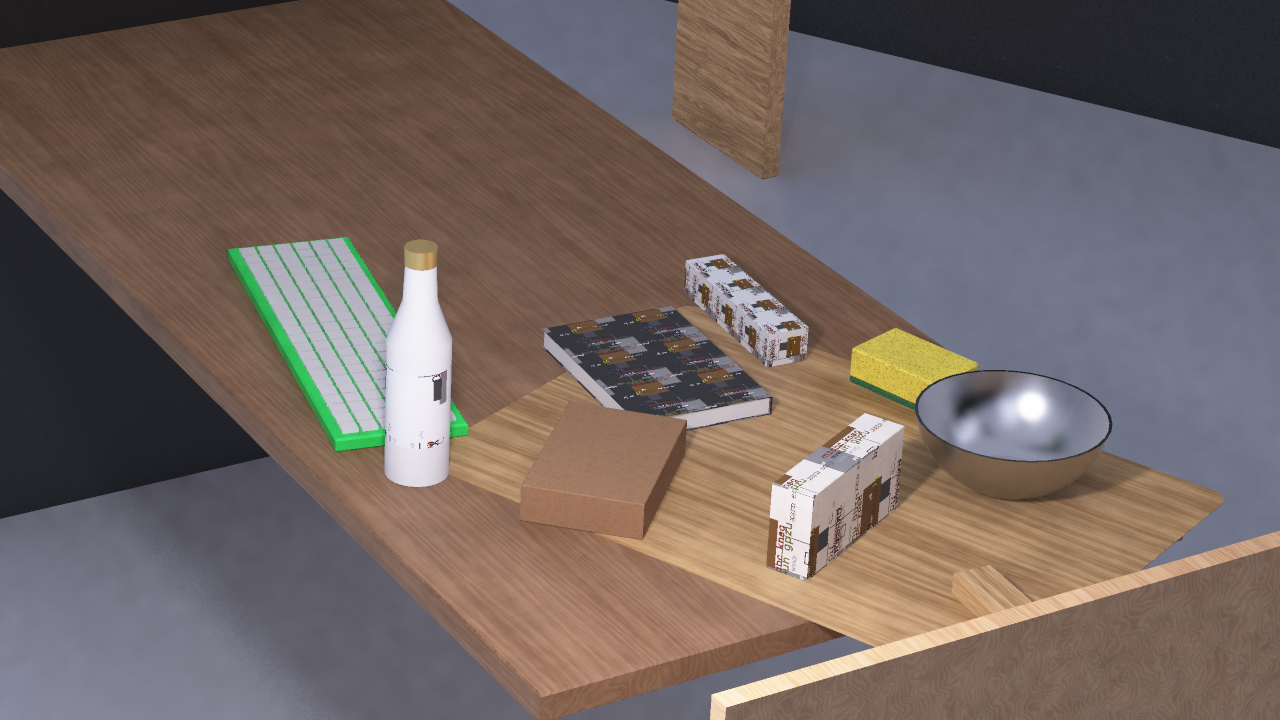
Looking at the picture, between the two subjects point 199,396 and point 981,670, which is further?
point 199,396

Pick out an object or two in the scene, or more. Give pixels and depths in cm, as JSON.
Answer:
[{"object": "book", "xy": [657, 368], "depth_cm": 333.7}, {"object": "box", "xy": [746, 310], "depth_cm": 342.0}]

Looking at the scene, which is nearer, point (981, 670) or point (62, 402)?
point (981, 670)

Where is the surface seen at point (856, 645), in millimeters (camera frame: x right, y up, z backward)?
(264, -348, -4149)

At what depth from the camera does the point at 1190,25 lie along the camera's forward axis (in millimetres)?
5599

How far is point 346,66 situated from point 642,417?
999 mm

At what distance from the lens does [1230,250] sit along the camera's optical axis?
5237 millimetres

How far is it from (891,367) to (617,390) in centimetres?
27.2

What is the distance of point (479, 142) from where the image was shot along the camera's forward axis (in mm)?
3866

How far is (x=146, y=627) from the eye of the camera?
410.8 centimetres

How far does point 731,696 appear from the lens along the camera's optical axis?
100.74 inches

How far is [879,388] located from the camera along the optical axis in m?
3.35

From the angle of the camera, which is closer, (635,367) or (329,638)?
(635,367)

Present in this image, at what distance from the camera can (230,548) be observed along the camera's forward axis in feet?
14.06

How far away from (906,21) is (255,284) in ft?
8.46

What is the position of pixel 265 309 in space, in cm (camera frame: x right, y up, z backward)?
(-37.7, 5.1, -342.5)

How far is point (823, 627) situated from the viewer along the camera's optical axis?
297.9 centimetres

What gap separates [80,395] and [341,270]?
0.91 metres
